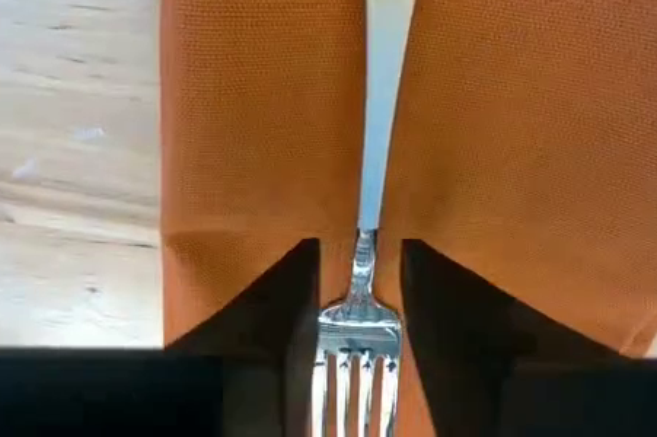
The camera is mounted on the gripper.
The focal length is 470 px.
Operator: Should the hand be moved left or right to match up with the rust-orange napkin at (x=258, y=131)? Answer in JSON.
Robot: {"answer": "left"}
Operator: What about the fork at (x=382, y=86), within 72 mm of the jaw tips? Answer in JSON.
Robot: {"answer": true}
